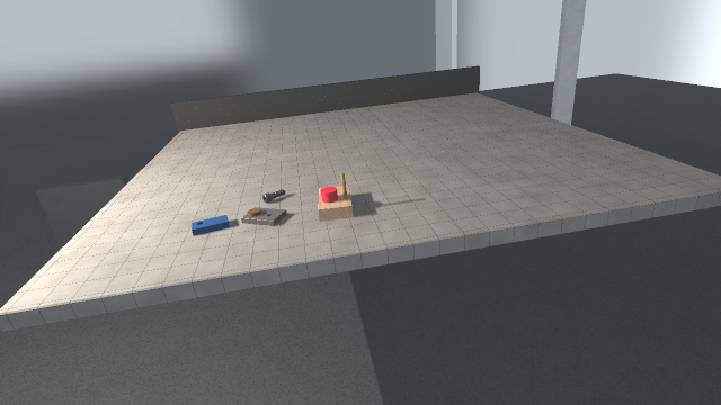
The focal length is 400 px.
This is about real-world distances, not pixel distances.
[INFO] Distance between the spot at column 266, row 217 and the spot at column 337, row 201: 13 cm
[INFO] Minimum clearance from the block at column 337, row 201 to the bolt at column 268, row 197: 8 cm
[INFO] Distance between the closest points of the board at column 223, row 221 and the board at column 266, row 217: 2 cm
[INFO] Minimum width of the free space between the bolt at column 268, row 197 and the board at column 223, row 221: 8 cm
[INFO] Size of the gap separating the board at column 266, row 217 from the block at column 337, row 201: 6 cm
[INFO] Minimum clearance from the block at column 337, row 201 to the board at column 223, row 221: 16 cm
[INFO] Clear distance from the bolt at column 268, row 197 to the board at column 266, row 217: 4 cm
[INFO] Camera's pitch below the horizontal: 24°
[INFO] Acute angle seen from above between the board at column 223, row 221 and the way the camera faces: 71°
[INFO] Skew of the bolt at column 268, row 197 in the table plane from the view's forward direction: 51°
